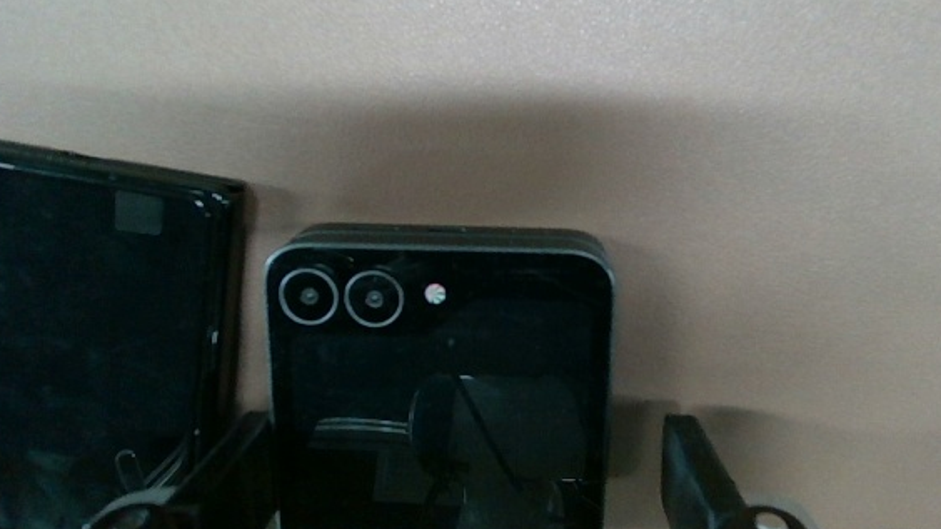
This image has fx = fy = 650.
If the long black slab @ (x=92, y=344) and the small dark grey flip phone @ (x=442, y=411) were packed in a box in reverse order from how the photo shows them, which side would the small dark grey flip phone @ (x=442, y=411) be on, right or left?

left

If the small dark grey flip phone @ (x=442, y=411) had been mistakenly moved to exactly where the long black slab @ (x=92, y=344) is, which way would it need to go back in the image, right or left?

right

